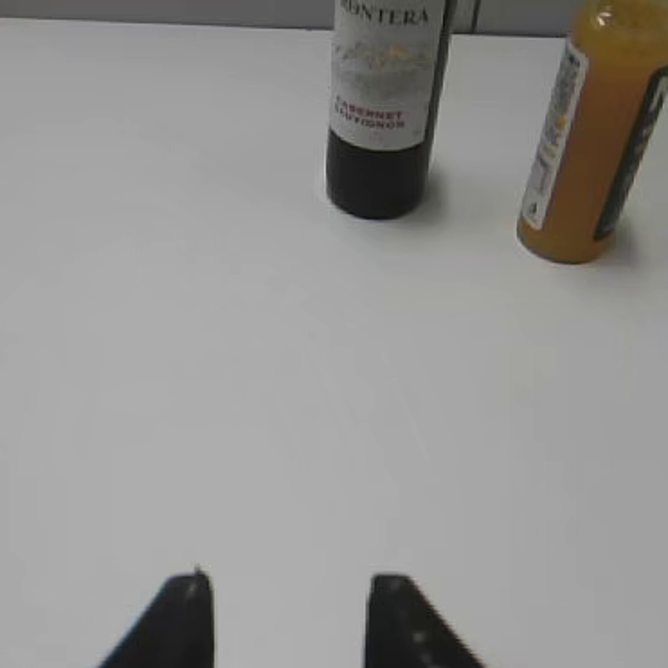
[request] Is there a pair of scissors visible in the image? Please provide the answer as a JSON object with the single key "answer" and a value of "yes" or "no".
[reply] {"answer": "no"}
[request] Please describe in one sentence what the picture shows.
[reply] A bottle of Cabernet Sauvignon and a bottle of orange liquid stand on a plain, pale surface, with the two dark fingertips of a gripper visible at the bottom edge.
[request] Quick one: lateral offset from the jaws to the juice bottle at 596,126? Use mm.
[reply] Right by 145 millimetres
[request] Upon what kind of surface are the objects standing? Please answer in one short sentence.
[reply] The objects are standing on a smooth, plain white or light grey surface.
